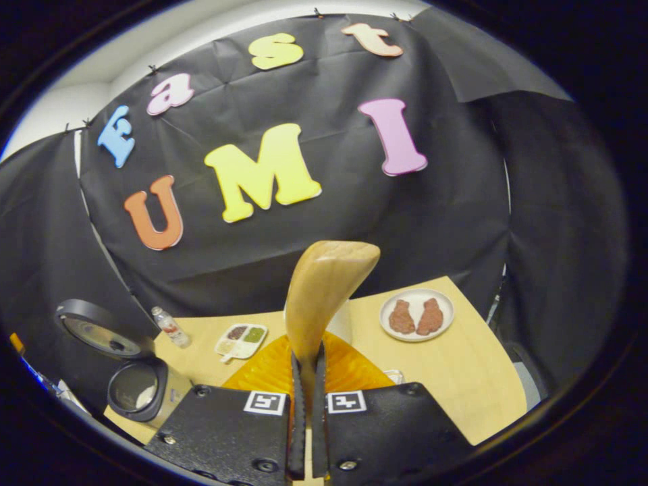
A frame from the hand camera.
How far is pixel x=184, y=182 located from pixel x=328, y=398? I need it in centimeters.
~85.1 centimetres
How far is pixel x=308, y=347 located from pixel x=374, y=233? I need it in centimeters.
~67.9 centimetres
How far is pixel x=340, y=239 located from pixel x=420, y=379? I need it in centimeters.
~55.1 centimetres
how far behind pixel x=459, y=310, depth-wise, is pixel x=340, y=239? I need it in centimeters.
~26.2 centimetres
